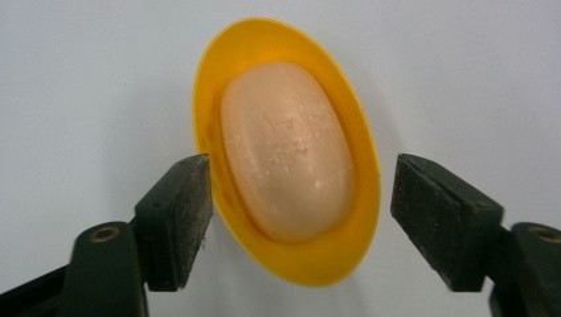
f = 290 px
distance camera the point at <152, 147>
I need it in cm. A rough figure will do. 19
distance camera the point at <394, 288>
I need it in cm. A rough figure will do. 16
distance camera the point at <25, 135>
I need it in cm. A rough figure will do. 20
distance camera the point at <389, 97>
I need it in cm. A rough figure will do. 19
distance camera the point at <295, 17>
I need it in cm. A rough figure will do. 21
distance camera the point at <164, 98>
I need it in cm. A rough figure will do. 20
